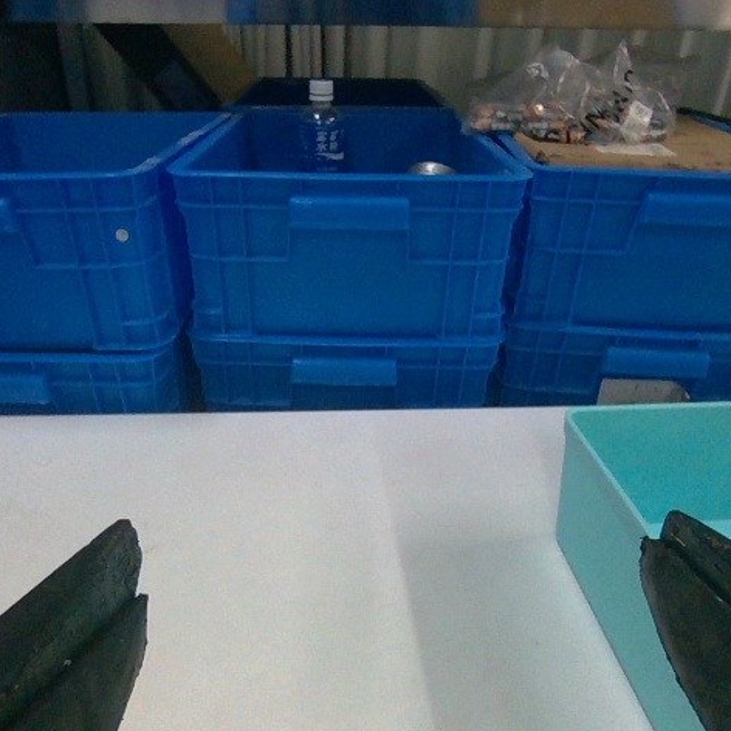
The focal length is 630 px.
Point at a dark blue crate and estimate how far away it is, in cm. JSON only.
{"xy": [621, 248], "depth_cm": 60.1}
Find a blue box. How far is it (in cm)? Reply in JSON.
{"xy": [381, 251], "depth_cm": 56.5}
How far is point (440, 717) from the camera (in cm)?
33.2
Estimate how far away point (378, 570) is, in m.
0.423
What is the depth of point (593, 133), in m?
0.748
